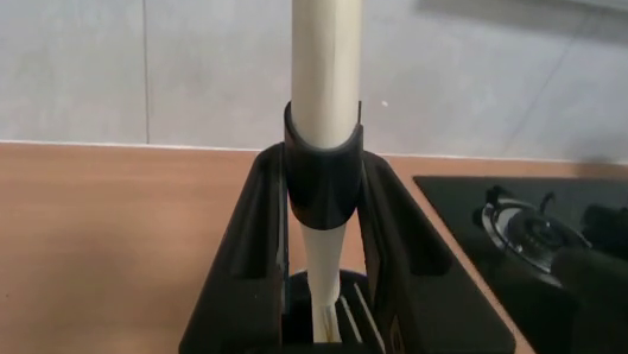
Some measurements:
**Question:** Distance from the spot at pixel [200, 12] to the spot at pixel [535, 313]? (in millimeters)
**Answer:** 630 mm

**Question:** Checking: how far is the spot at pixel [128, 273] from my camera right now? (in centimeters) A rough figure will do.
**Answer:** 45 cm

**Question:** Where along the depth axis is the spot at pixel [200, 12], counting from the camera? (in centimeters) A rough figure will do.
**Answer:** 56 cm

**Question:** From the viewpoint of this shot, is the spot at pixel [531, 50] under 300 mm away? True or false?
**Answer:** False

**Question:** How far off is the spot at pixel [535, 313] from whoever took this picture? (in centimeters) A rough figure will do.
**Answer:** 51 cm

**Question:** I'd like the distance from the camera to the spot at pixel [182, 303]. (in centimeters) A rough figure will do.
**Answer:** 44 cm

